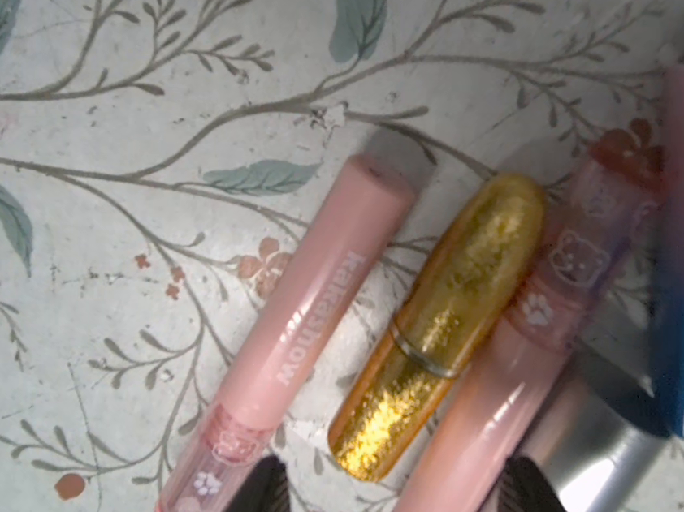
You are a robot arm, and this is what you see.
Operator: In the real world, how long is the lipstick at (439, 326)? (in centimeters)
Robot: 7.7 cm
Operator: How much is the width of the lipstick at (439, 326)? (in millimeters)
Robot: 18 mm
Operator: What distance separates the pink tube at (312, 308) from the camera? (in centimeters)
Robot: 12.4 cm
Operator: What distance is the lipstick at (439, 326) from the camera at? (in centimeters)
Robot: 11.8 cm
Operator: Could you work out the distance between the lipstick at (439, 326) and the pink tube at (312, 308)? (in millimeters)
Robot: 29 mm
